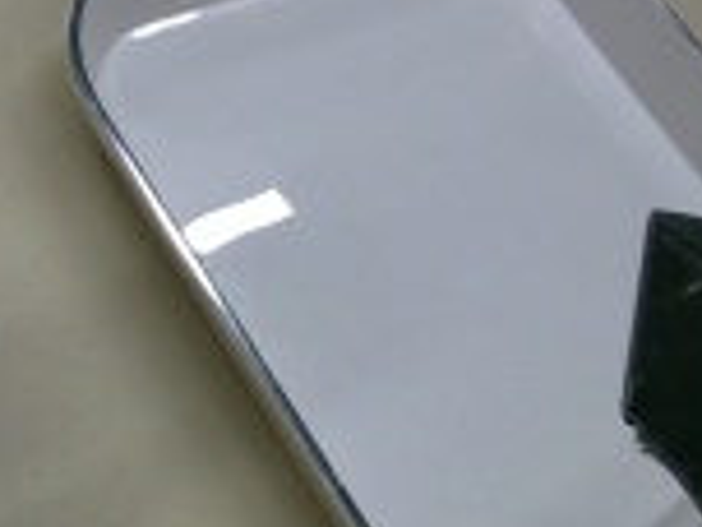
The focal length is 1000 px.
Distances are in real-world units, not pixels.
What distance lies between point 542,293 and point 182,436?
89 millimetres

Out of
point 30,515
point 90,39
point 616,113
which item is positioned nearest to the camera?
point 30,515

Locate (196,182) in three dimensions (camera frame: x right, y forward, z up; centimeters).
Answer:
(-3.0, 18.7, 1.5)

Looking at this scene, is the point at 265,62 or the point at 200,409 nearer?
the point at 200,409

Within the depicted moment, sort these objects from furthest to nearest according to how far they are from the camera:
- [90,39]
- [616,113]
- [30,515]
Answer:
[616,113]
[90,39]
[30,515]

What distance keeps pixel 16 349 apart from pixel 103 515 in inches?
1.17

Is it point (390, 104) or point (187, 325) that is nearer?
point (187, 325)

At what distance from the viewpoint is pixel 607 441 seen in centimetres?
20.6

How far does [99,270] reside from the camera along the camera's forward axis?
0.169m

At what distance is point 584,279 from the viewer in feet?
0.735

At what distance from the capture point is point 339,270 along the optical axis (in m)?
0.194

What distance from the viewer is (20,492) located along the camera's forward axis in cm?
14.7

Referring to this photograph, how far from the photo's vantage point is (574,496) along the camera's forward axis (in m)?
0.196

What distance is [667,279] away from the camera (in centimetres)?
9.7

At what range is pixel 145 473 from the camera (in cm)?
15.8

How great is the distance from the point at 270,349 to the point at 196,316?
0.014 metres

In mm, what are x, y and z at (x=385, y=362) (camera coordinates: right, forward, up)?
(6, 190, -18)

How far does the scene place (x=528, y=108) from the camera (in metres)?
0.243

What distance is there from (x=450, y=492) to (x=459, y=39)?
0.368ft

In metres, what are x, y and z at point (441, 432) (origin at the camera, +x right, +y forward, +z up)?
(0.016, 0.188, -0.031)

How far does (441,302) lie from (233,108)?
0.186 ft

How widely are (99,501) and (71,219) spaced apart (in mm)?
49

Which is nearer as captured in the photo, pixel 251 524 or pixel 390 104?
pixel 251 524
